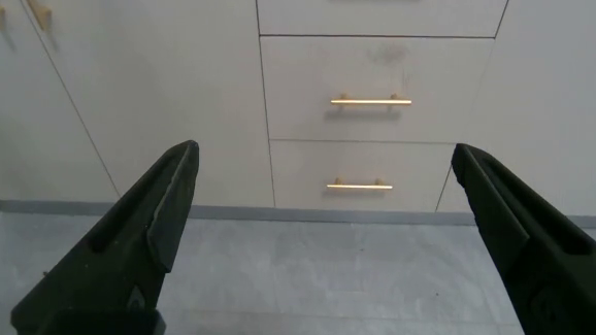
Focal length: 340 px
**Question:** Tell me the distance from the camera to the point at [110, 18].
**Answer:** It's roughly 56.2 centimeters from the lens.

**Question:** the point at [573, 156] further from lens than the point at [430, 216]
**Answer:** No.

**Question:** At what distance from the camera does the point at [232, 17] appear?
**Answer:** Maybe 55.4 centimeters.

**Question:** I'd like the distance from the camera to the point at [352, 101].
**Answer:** Looks like 62.1 centimeters.

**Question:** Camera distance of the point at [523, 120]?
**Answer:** Looks like 66.3 centimeters.

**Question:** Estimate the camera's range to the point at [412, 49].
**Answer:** The depth is 57.6 centimeters.

